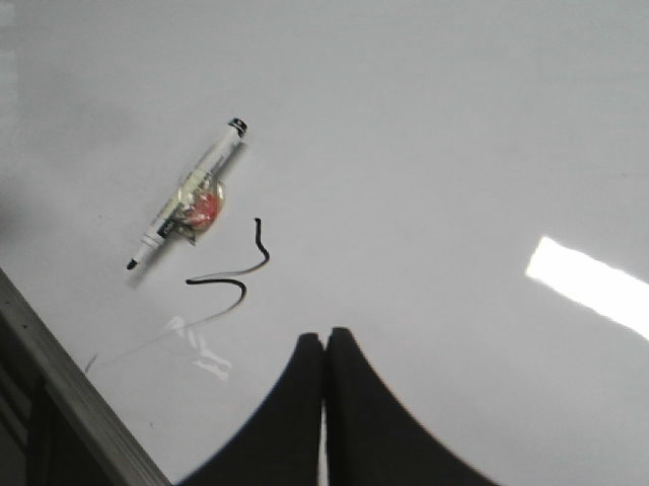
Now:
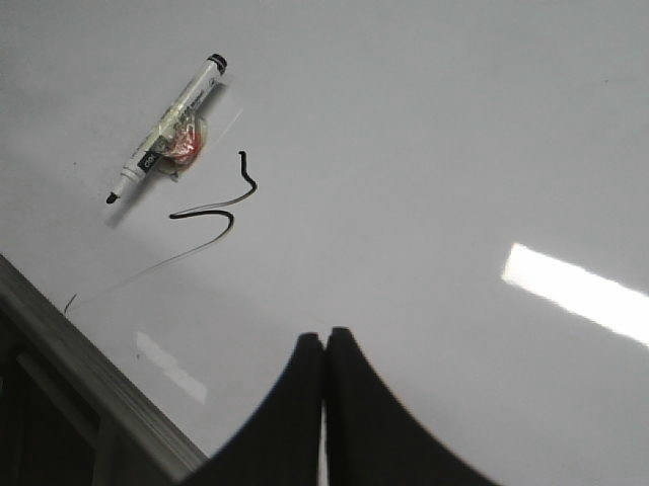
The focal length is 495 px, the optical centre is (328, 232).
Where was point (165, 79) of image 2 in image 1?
[188, 133]
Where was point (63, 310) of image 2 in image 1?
[84, 370]
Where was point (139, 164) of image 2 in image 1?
[158, 232]
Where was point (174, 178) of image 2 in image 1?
[192, 242]
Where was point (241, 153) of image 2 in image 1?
[257, 220]
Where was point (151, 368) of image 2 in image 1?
[163, 438]
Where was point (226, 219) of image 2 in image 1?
[239, 289]
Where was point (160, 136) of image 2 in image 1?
[180, 203]
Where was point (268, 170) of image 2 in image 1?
[281, 241]
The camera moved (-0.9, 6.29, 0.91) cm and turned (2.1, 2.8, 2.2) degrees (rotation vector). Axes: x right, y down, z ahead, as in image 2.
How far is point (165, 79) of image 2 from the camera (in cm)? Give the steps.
Same point in image 1: (188, 133)
Lens distortion: small
With the camera's turn undone = (188, 133) rotated by (-2.1, -2.8, -2.2) degrees = (159, 156)
Shift in y = 156 - 79 = 77 px
Pixels from centre = 156 - 232 = -76 px
Depth = (focal length * move down - pixels from centre * move ahead) / shift = (495 * 6.29 - (-76) * 0.91) / 77 = (3113.55 - (-69.16)) / 77 = 3182.71 / 77 = 41.3 cm
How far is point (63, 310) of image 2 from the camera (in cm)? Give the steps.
Same point in image 1: (84, 370)
Lens distortion: small
With the camera's turn undone = (84, 370) rotated by (-2.1, -2.8, -2.2) degrees = (56, 404)
Shift in y = 404 - 310 = 94 px
Pixels from centre = 404 - 232 = 172 px
Depth = (focal length * move down - pixels from centre * move ahead) / shift = (495 * 6.29 - 172 * 0.91) / 94 = (3113.55 - 156.52) / 94 = 2957.03 / 94 = 31.5 cm
